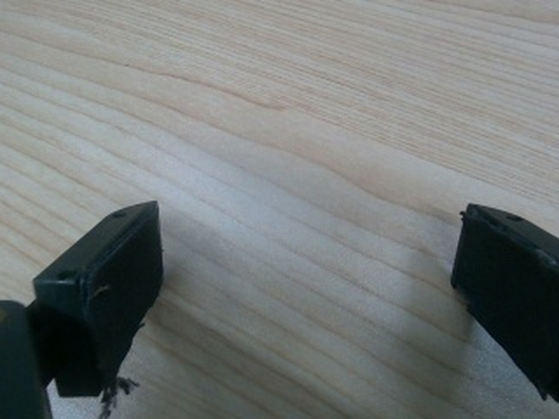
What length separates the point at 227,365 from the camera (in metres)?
0.097

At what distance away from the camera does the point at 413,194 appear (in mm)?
118

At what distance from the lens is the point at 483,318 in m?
0.082

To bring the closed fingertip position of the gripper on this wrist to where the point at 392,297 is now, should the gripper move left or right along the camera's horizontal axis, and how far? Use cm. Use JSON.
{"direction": "right", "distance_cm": 2.5}

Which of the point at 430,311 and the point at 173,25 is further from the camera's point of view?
the point at 173,25

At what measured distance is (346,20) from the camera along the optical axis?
0.154 m

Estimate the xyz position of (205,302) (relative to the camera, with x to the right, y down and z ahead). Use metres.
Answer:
(-0.020, 0.026, 0.103)

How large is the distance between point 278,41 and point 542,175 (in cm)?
10.3

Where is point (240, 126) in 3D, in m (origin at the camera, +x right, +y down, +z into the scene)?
(-0.013, -0.028, 0.129)

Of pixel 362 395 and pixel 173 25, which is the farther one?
pixel 173 25

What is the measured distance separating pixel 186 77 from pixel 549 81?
0.133m

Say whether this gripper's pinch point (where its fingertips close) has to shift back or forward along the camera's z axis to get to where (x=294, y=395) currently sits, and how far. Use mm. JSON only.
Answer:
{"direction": "back", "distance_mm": 19}

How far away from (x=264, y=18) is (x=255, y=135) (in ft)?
0.194

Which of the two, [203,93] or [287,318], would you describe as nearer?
[287,318]

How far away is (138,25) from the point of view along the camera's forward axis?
0.150 metres

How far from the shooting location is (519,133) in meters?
0.129

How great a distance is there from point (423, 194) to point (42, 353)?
0.343 ft

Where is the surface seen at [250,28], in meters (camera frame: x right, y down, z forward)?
(-0.012, -0.072, 0.150)

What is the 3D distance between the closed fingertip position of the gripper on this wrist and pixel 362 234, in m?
0.018

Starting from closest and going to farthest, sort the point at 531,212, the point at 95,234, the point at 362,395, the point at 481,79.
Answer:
the point at 95,234 < the point at 362,395 < the point at 531,212 < the point at 481,79

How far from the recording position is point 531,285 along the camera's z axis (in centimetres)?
6.9

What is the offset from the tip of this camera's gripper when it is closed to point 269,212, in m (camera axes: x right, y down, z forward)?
(-0.009, -0.006, 0.002)

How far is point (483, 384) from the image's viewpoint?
0.096 metres

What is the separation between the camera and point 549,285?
2.59 inches

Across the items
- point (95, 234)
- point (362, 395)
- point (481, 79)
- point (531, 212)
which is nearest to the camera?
point (95, 234)

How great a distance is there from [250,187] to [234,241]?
0.018 m

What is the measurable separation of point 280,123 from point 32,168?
8.2 centimetres
